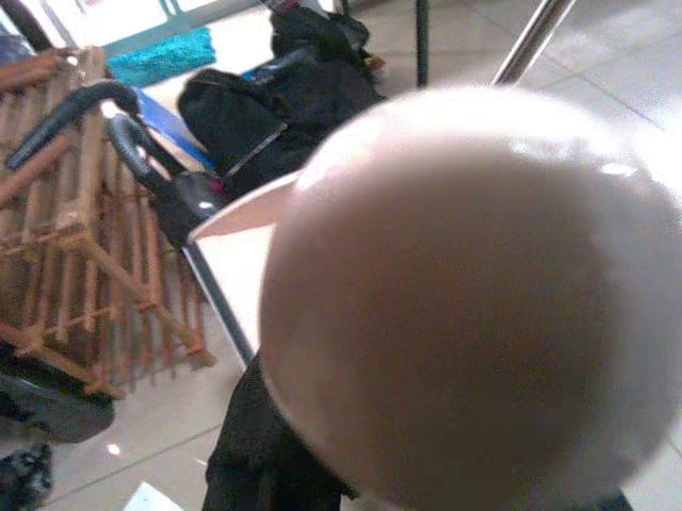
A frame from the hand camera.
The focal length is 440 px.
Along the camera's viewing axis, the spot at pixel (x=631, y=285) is 7 centimetres out.
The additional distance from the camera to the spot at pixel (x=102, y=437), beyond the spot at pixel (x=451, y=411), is 78 centimetres.
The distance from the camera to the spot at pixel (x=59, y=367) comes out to 73 centimetres.
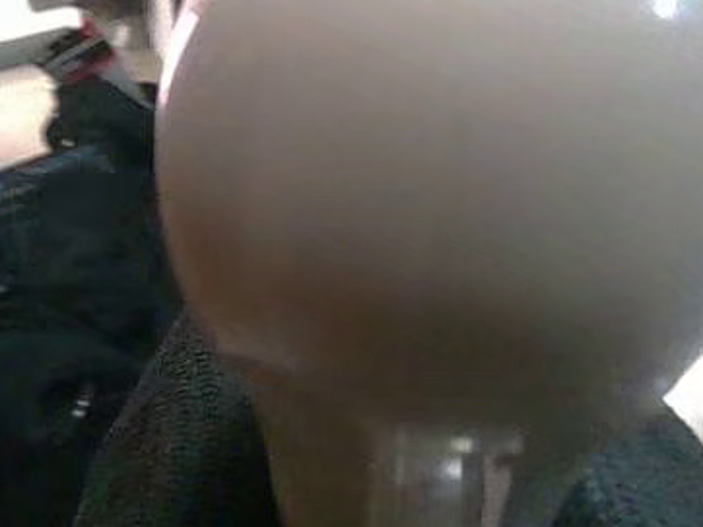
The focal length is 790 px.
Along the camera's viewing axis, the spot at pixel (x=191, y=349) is 7 centimetres out.
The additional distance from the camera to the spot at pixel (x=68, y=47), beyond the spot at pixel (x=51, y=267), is 31 centimetres.
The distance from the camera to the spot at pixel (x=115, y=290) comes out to 86 centimetres.
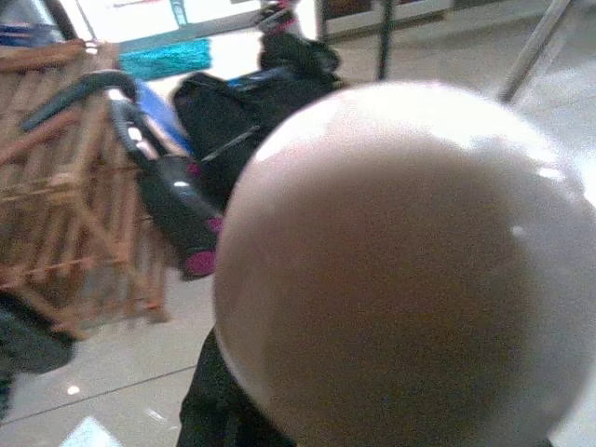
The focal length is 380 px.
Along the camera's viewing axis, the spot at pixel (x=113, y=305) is 91 centimetres out.
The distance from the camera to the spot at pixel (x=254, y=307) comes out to 6 centimetres.
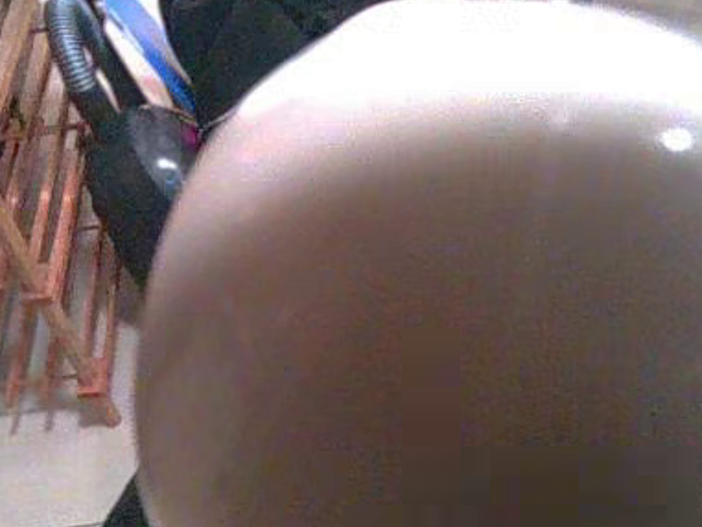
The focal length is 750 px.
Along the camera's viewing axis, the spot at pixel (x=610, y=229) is 9 centimetres out.
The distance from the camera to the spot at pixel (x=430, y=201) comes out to 10 centimetres.
